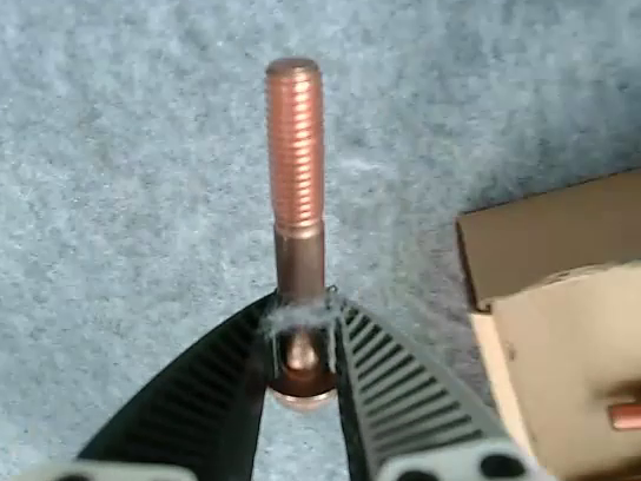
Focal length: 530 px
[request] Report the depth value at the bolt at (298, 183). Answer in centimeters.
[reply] Around 10.1 cm
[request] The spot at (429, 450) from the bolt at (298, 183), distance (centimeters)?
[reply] Around 5.1 cm
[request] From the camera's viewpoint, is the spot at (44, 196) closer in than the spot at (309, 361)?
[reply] Nope
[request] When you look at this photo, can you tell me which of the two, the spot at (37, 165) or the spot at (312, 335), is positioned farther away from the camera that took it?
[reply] The spot at (37, 165)
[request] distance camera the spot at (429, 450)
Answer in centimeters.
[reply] Around 8.2 cm
